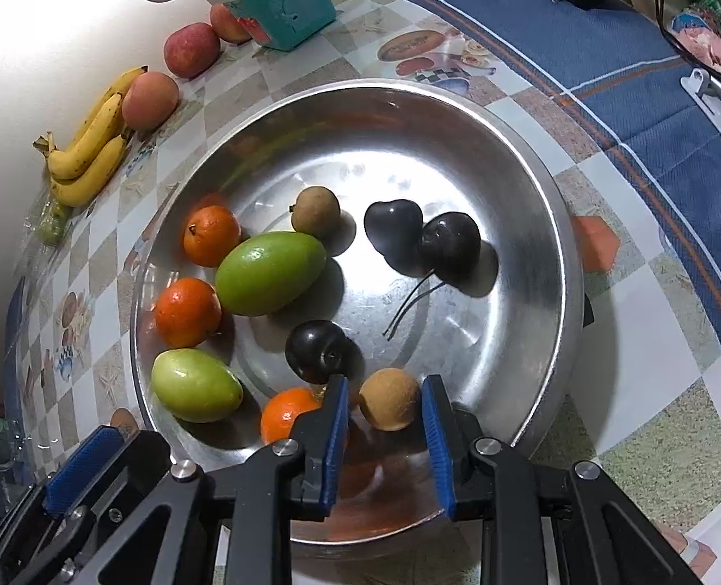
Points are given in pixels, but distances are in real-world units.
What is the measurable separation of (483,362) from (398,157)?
0.113 m

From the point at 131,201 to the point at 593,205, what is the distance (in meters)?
0.374

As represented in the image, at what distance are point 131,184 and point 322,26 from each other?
0.250 metres

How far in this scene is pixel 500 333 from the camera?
0.420ft

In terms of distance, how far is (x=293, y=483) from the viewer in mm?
70

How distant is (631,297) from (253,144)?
22.2 centimetres

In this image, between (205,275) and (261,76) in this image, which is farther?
(261,76)

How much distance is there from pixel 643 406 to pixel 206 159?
0.271 meters

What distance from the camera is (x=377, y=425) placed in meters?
0.118

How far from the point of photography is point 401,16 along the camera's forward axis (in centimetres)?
21.5

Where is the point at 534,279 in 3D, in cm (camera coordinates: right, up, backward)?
(6.6, 0.5, -11.5)

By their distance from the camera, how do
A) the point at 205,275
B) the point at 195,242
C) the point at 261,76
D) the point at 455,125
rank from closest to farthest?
the point at 455,125 → the point at 195,242 → the point at 205,275 → the point at 261,76

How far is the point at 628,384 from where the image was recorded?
0.104 meters

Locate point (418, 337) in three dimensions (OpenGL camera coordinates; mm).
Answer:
(25, -20, -143)

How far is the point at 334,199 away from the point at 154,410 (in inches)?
5.97

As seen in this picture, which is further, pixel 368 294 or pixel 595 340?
pixel 368 294

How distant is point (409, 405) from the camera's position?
0.116 m

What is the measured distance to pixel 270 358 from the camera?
0.549 feet

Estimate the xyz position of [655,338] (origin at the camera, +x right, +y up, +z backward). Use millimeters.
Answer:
(129, -20, -103)

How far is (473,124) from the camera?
129mm

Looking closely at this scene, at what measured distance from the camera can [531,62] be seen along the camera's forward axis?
16.1 cm

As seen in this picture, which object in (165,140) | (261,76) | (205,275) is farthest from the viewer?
(165,140)

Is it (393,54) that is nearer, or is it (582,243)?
(582,243)
